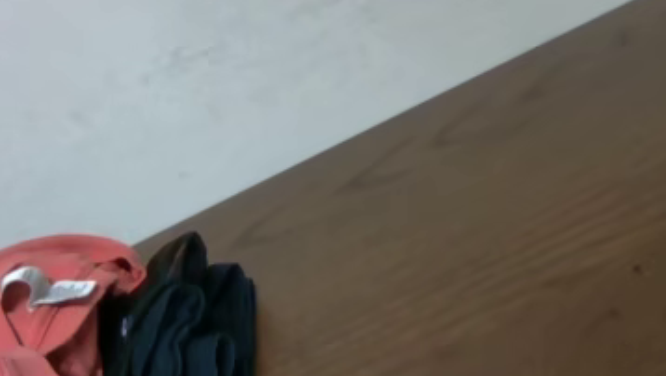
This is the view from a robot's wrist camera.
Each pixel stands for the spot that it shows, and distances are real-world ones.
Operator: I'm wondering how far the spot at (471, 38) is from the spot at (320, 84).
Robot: 180 mm
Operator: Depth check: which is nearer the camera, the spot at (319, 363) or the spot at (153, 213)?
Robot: the spot at (319, 363)
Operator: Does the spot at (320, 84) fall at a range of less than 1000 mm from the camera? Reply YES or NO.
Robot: YES
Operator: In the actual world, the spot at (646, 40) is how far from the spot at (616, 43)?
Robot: 30 mm
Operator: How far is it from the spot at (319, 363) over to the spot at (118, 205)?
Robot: 328 mm
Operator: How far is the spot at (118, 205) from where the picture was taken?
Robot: 618 mm
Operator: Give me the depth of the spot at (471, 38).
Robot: 668 mm
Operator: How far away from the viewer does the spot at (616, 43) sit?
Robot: 624 mm
